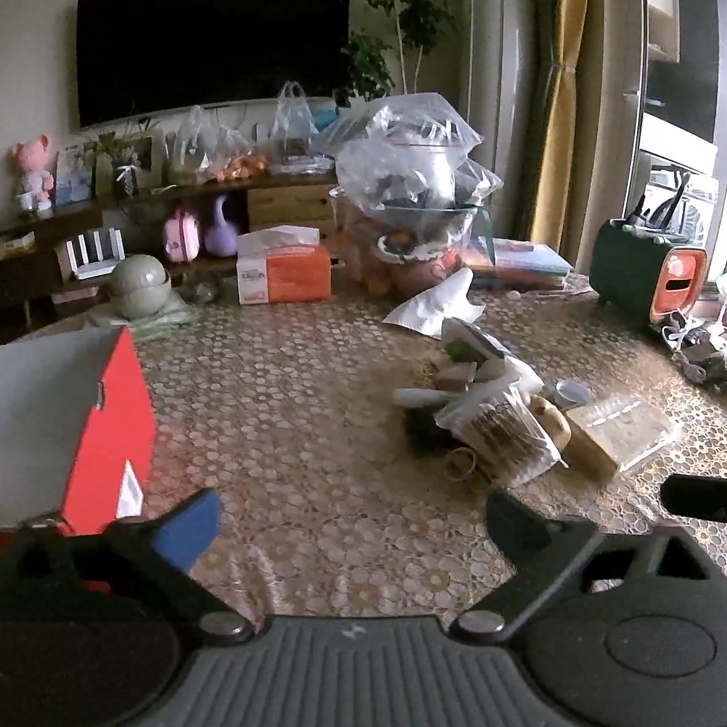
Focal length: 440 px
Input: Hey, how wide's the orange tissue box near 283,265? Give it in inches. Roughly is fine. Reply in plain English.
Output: The orange tissue box near 283,265 measures 5 inches across.
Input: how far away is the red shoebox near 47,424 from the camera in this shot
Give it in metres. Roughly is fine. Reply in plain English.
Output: Along the camera's viewing axis, the red shoebox near 47,424 is 0.36 metres out.
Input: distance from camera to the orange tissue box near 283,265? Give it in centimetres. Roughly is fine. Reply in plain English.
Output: Along the camera's viewing axis, the orange tissue box near 283,265 is 58 centimetres out.
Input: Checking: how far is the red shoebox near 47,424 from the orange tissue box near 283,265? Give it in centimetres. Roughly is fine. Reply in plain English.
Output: The red shoebox near 47,424 and the orange tissue box near 283,265 sit about 37 centimetres from each other.
